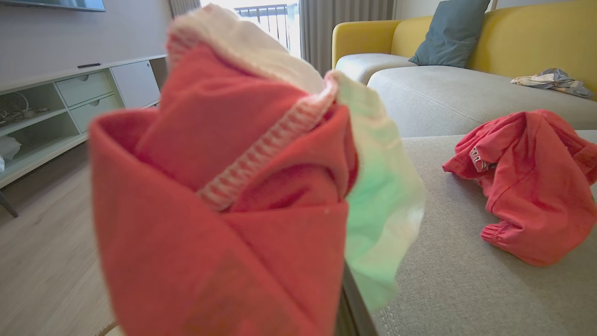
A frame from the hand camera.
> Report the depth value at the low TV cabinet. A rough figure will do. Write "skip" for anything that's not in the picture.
approximately 118 cm
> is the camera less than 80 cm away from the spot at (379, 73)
no
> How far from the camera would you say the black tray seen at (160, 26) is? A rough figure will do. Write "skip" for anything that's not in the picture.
skip
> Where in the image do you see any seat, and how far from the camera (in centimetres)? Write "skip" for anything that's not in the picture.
(466, 289), 22 cm
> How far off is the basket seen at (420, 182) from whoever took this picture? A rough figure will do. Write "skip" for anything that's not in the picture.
skip
